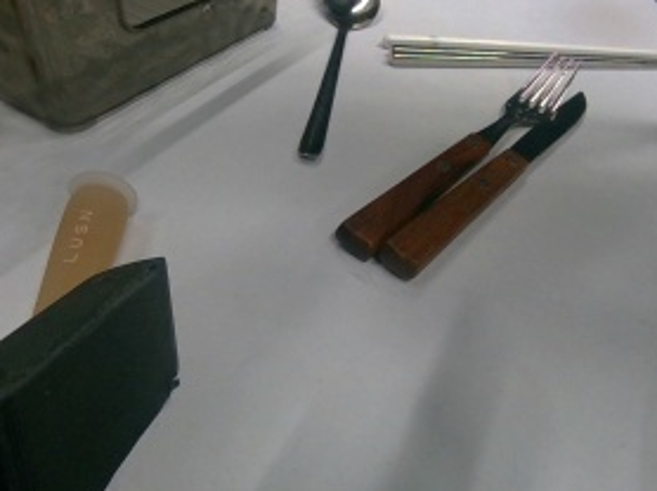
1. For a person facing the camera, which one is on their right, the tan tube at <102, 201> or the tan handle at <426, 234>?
The tan tube
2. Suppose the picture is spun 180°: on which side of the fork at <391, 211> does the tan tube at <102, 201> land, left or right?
Right
